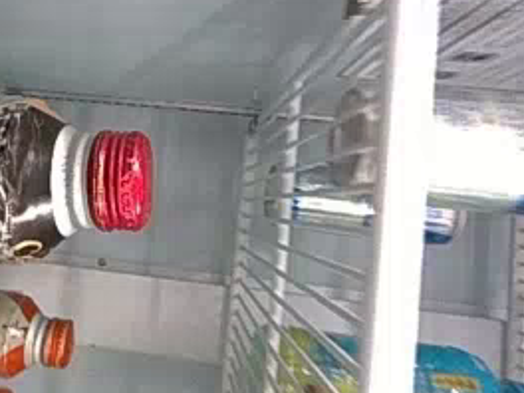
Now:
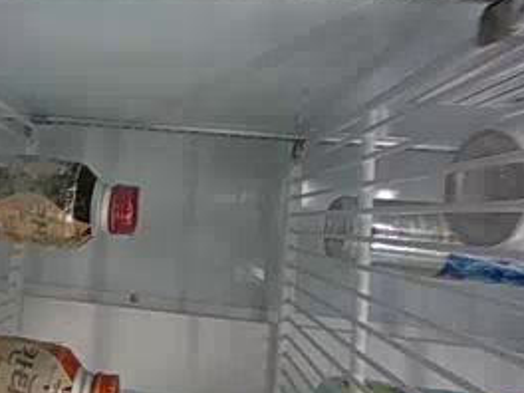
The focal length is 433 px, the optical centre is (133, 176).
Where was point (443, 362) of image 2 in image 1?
hidden
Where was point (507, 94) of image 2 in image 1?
hidden
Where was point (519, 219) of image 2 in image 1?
[358, 159]
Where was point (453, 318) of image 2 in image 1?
hidden
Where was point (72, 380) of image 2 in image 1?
[29, 321]
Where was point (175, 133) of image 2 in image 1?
[144, 109]
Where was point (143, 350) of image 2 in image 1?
[109, 308]
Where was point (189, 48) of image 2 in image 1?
[127, 22]
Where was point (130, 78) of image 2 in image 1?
[85, 52]
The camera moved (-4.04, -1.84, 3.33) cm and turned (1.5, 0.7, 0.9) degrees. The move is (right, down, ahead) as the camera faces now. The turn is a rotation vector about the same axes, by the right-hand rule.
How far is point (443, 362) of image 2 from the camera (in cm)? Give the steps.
Match in image 1: hidden, so can't triangulate
Depth by eye: about 41.2 cm
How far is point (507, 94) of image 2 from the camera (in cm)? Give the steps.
Match in image 1: hidden, so can't triangulate
Depth by eye: about 26.6 cm
